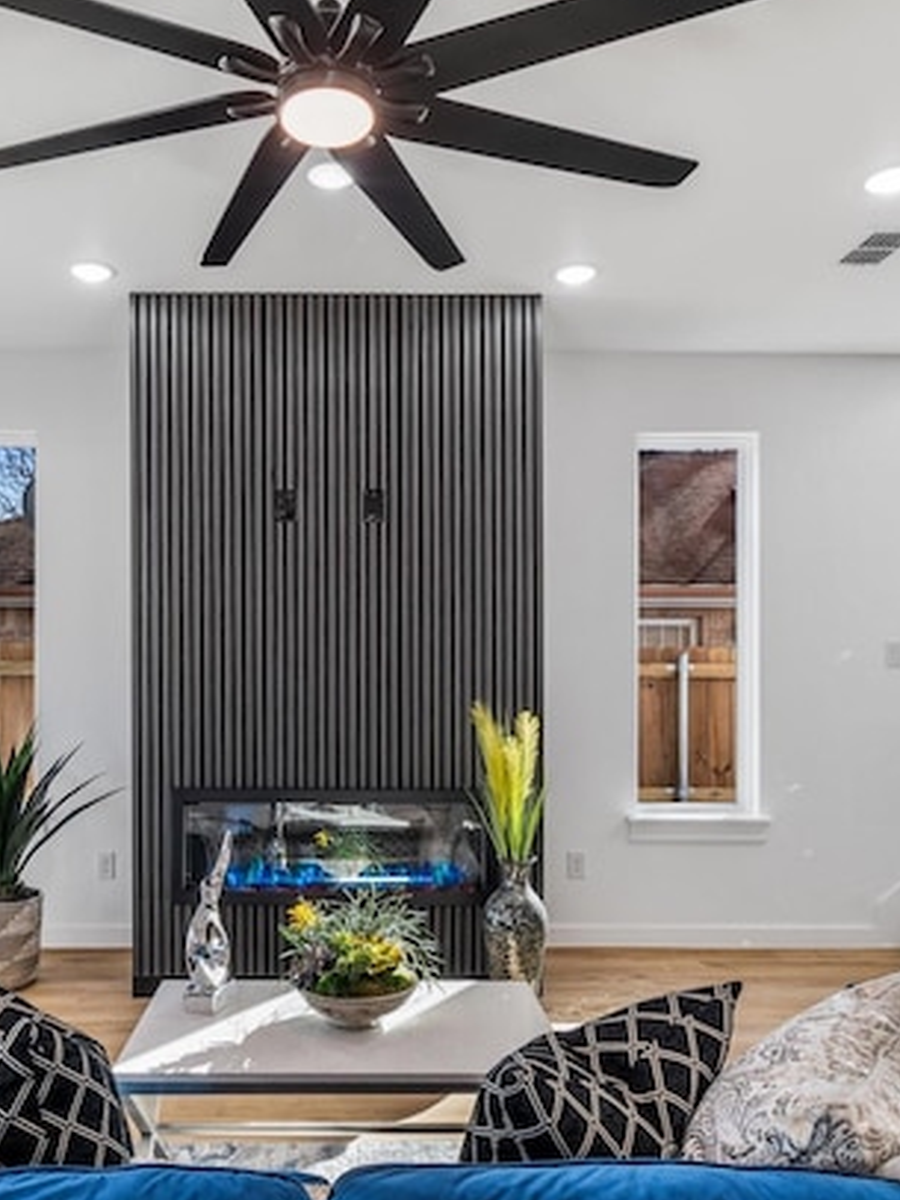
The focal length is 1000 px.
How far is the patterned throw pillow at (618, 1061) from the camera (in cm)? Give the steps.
Edge pixels: (462, 1159), (741, 984)
True span ≈ 41.0 cm
Span in pixels = √((741 - 462)² + (1159 - 984)²) = 329 px
Distance from the camera = focal length · true span / span in pixels = 1000 · 41.0 / 329 = 124.6 cm
